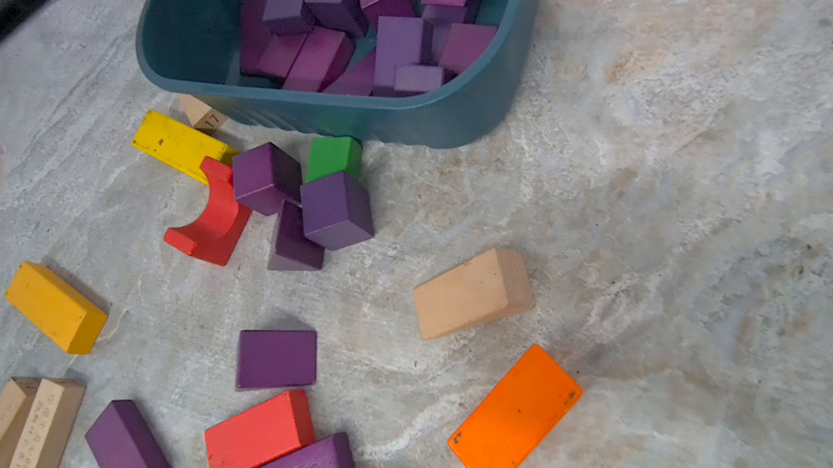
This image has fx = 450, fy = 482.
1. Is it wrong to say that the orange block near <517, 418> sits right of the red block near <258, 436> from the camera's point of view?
no
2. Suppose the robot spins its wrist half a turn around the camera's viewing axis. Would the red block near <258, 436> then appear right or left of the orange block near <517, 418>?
right
